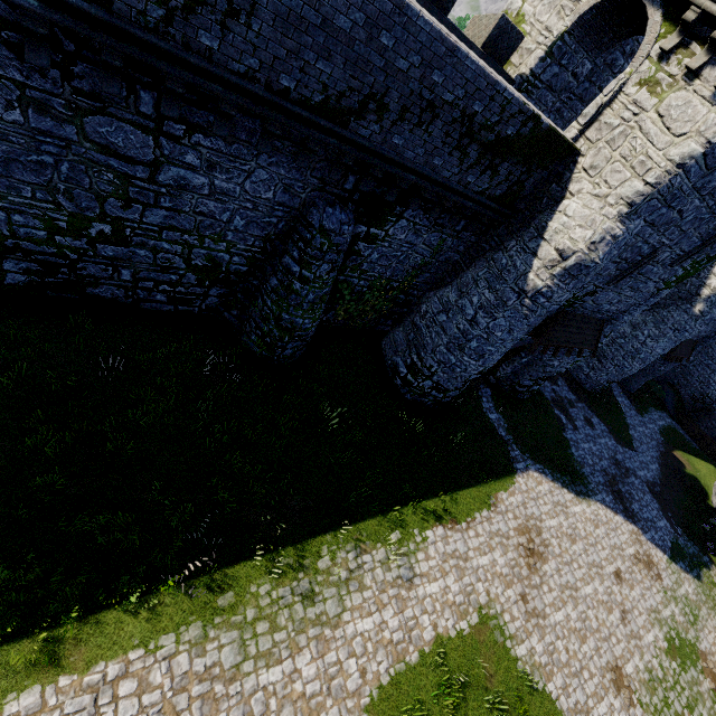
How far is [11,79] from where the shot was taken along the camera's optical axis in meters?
6.27

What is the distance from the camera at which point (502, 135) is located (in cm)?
980

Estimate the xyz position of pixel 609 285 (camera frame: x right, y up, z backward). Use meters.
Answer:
(9.91, 2.85, -14.12)

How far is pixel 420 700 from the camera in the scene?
380 inches

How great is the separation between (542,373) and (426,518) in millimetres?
11965

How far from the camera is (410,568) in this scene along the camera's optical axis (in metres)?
11.6

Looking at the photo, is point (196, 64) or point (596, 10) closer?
point (196, 64)

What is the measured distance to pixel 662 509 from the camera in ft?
77.9

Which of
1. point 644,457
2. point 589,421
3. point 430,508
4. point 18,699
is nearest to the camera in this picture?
point 18,699

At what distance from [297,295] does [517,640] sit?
45.3 ft

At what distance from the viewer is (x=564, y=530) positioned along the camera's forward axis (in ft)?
54.9

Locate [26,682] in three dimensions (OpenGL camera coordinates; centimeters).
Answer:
(-607, -595, -655)

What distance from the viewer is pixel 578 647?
44.2ft

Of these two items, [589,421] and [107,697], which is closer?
[107,697]

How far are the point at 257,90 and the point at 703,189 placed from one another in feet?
40.7

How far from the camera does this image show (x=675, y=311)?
24.4 metres

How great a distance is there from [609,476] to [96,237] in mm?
28017

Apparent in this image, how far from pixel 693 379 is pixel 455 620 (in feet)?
134

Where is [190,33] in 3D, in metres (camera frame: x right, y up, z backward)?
(-2.85, 5.53, -6.09)

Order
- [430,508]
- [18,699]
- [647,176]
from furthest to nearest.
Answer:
1. [430,508]
2. [647,176]
3. [18,699]

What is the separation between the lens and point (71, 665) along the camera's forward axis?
6.92 meters

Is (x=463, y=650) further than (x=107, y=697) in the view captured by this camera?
Yes

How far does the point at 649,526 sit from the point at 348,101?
2696cm
